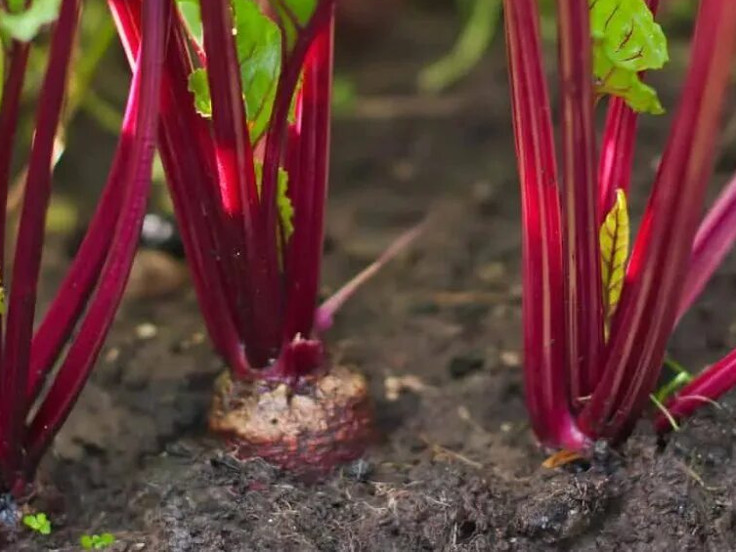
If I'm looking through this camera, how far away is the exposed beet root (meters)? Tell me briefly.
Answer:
Somewhere near 0.406m.
